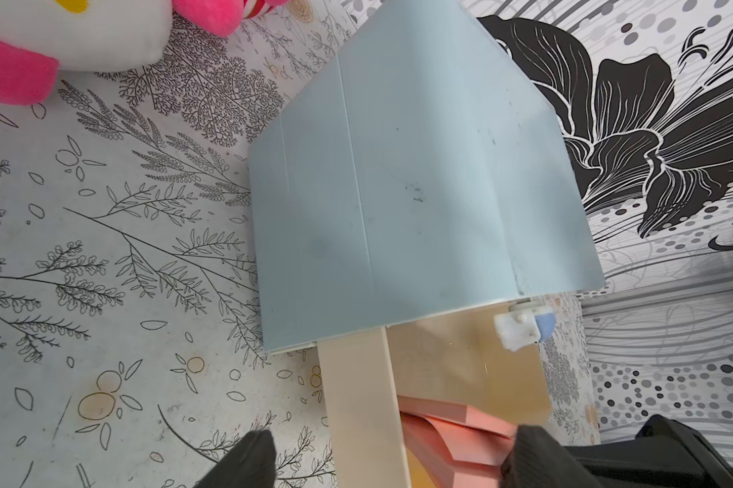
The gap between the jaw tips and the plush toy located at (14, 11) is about 0.197 m.
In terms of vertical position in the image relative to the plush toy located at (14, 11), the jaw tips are further down.
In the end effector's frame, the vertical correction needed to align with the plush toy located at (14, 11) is 0.104 m up.
